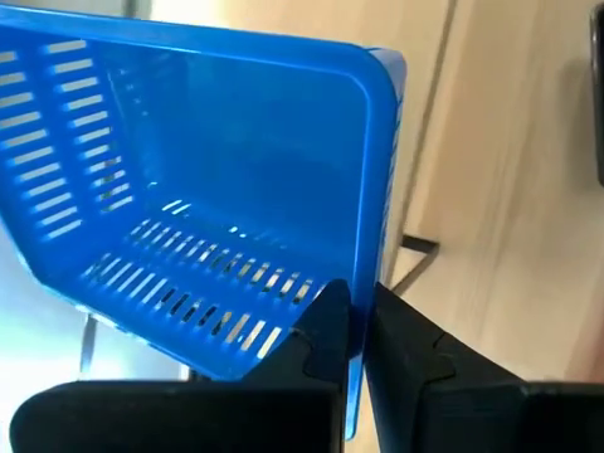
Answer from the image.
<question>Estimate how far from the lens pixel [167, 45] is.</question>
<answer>Approximately 8.4 centimetres</answer>
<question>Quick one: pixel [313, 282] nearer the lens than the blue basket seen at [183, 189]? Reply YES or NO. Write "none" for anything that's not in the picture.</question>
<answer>YES</answer>
